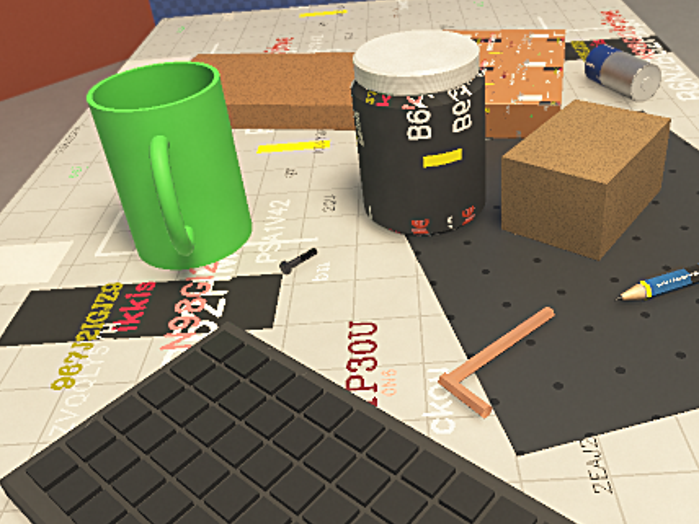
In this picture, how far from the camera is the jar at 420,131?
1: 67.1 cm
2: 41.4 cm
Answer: 2: 41.4 cm
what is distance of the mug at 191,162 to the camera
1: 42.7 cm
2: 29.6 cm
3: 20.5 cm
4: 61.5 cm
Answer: 1: 42.7 cm
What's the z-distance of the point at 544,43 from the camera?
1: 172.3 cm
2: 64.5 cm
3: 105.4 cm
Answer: 2: 64.5 cm
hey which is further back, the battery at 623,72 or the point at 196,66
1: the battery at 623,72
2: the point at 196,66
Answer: 1: the battery at 623,72
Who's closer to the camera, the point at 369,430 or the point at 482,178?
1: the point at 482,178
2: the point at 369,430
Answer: 2: the point at 369,430
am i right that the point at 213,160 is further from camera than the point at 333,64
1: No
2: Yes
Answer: 1: No
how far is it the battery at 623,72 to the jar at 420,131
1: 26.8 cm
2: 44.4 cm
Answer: 1: 26.8 cm
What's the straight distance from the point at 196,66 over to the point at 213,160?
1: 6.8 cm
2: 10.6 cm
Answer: 1: 6.8 cm
